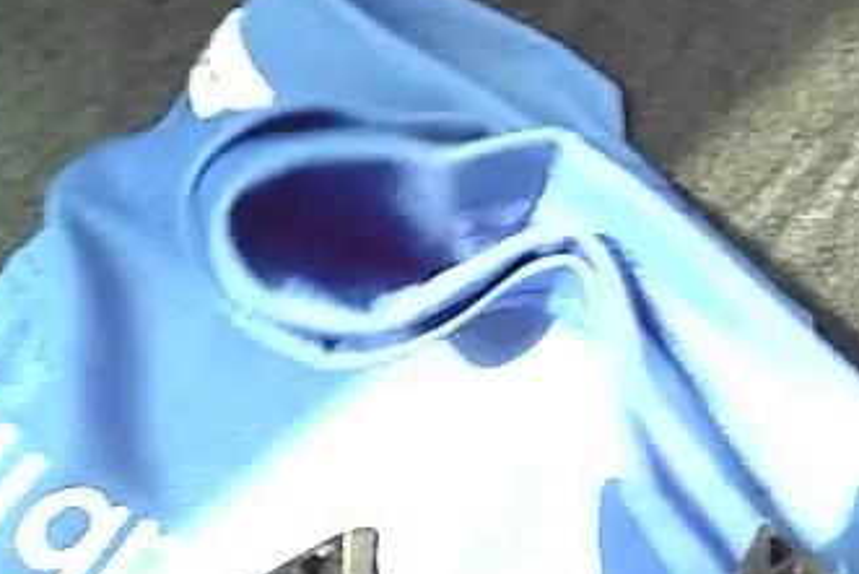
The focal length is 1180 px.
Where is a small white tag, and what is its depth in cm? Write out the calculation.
Position in the image: (227, 84)
Edge pixels: (188, 83), (250, 58)
Size in pixels = sqrt((250 - 188)^2 + (83 - 58)^2) = 67 px
Actual size: about 1.1 cm
Depth = focal length * actual size / size in pixels = 1180 * 1.1 / 67 = 19.4 cm
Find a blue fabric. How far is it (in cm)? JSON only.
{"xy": [387, 292], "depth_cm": 17.8}
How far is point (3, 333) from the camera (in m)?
0.184
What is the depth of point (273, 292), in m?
0.175
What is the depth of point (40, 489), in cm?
18.6
